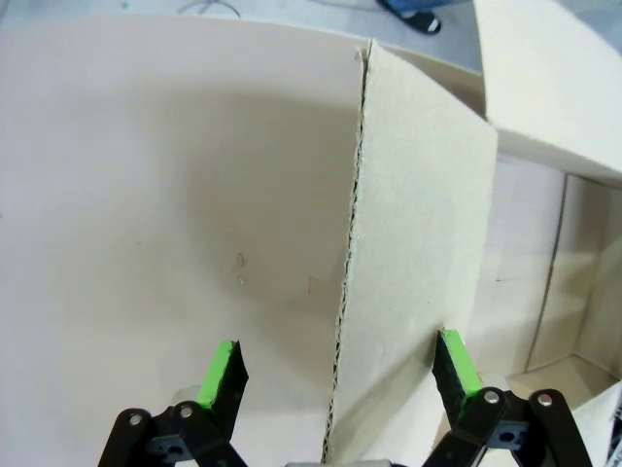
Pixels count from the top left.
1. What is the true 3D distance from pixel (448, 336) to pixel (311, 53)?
8.0 inches
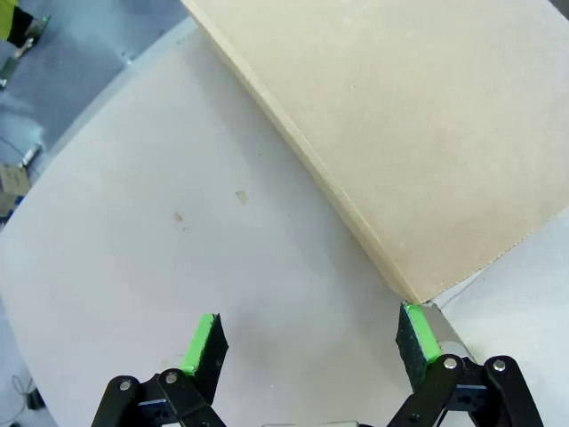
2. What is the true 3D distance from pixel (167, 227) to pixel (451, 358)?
9.5 inches
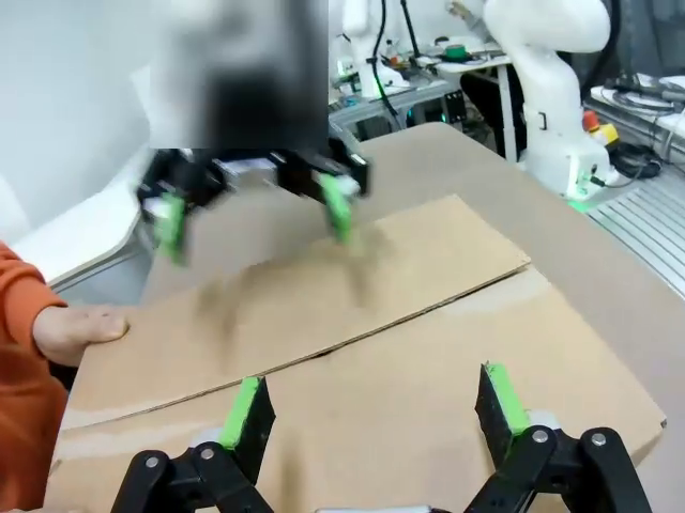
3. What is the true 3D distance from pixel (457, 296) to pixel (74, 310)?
13.0 inches
